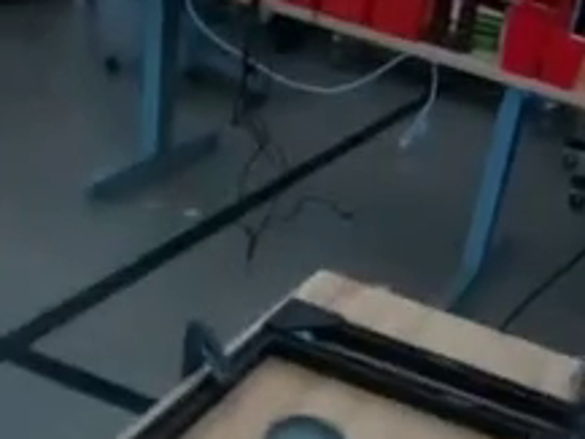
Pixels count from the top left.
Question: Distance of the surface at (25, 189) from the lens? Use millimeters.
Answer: around 3151 mm

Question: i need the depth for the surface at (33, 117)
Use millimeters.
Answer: around 3706 mm

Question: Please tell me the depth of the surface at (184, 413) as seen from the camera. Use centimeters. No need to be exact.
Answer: around 78 cm

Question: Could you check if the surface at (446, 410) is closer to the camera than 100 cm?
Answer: yes

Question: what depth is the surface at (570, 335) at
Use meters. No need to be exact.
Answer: around 2.63 m

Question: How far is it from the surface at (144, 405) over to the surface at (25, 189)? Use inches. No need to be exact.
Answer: around 48 in

